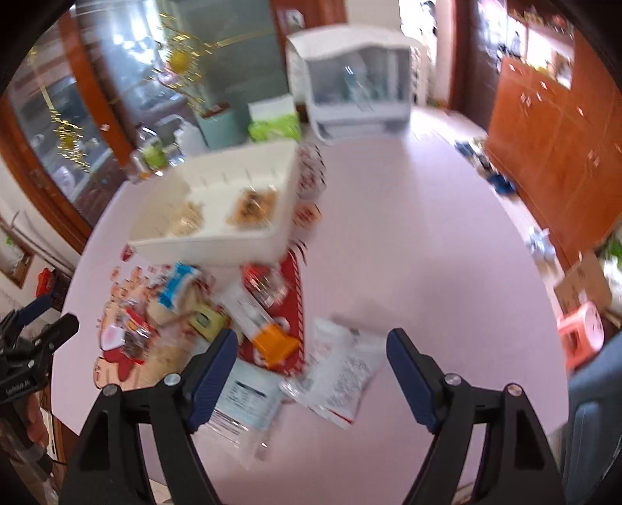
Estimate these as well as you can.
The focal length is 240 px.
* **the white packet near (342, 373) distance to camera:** 21.8 centimeters.
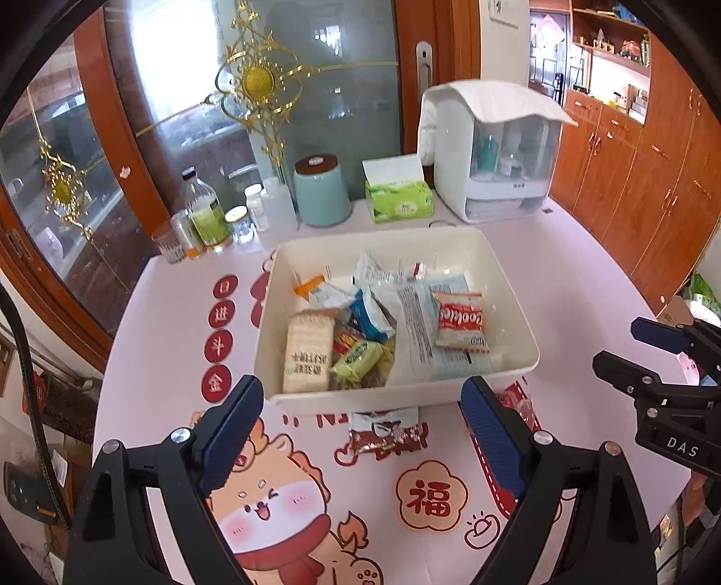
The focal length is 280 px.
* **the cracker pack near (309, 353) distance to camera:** 33.0 centimeters.
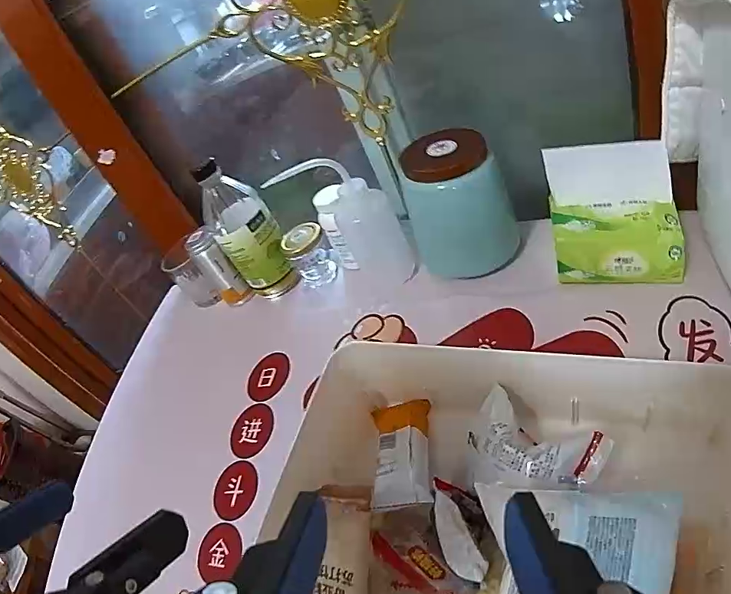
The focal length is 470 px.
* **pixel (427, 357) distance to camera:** 34.2 centimeters.
